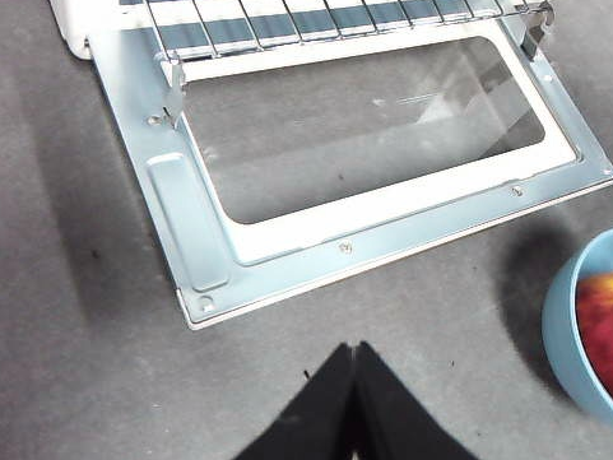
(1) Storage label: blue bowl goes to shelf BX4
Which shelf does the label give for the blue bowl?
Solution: The label says the blue bowl goes to shelf BX4.
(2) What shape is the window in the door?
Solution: The window is a rectangle with rounded corners.
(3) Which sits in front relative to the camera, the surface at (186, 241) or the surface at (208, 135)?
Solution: The surface at (186, 241)
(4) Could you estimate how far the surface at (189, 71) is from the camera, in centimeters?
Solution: 31.7 cm
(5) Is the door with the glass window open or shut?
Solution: Open
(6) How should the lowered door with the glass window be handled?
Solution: Gently, without pressing down hard.
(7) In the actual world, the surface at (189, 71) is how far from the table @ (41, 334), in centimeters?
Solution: 15.1 cm
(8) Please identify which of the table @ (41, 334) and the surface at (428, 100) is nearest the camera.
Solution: The table @ (41, 334)
